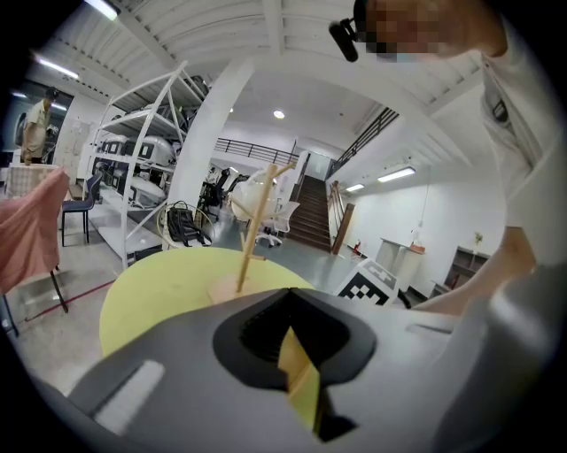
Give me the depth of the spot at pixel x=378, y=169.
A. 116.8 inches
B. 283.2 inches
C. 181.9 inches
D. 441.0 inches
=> A
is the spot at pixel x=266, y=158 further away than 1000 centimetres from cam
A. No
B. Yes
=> A
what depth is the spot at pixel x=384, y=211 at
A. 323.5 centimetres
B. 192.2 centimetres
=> A
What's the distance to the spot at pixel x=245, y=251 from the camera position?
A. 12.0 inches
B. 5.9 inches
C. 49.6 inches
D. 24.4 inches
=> A
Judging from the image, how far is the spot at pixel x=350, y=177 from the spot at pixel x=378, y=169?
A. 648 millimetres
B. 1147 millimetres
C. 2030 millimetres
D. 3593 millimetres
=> B
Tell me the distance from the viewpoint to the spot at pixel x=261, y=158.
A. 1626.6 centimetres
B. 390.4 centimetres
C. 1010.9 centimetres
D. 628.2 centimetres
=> D
